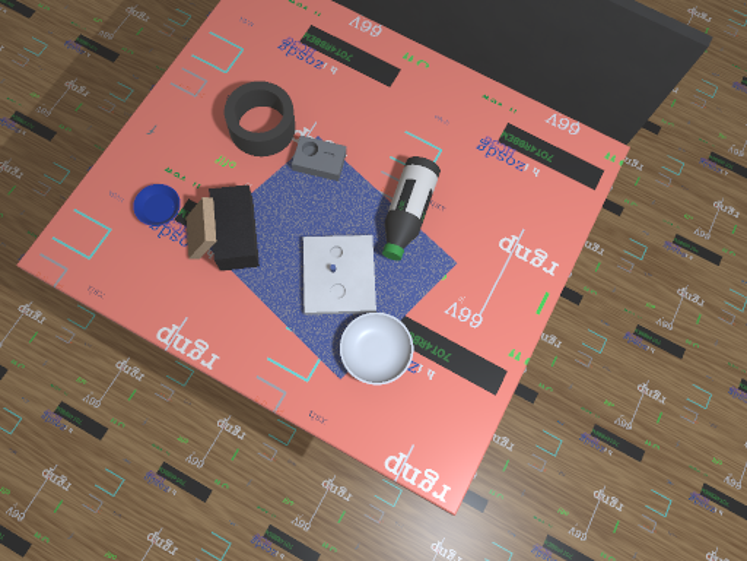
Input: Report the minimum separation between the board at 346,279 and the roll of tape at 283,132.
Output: Approximately 15cm.
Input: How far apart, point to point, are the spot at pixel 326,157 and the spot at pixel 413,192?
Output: Approximately 15cm.
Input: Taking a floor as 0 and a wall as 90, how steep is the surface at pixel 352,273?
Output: Approximately 0 degrees.
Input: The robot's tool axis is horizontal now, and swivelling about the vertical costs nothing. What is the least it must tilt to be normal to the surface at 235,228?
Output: Approximately 90 degrees.
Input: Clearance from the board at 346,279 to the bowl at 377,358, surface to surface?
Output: Approximately 1cm.
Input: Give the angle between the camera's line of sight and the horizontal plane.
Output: Approximately 72 degrees.
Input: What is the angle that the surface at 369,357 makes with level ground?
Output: Approximately 0 degrees.
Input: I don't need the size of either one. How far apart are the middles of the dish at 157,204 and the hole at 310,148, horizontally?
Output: Approximately 25cm.
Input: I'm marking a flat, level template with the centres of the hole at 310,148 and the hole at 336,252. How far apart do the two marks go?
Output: Approximately 17cm.
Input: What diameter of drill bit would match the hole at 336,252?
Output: Approximately 2cm.
